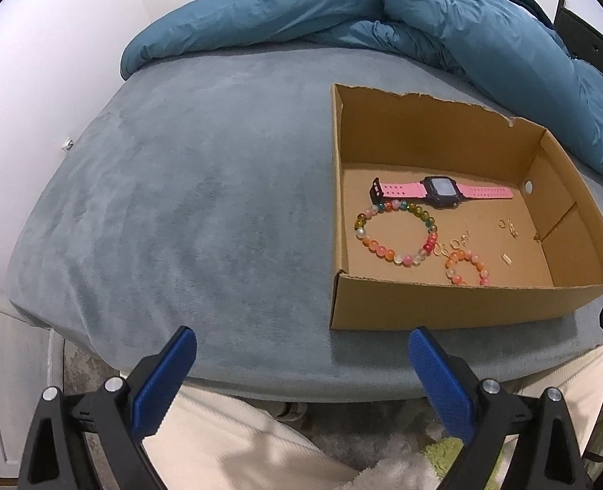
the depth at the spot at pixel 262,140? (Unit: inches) 14.2 in
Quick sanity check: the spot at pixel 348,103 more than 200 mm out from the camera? yes
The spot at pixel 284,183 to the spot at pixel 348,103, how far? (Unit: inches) 4.8 in
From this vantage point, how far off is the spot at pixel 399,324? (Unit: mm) 187 mm
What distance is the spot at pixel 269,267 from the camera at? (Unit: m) 0.257 m
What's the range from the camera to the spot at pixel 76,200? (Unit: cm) 33.6 cm
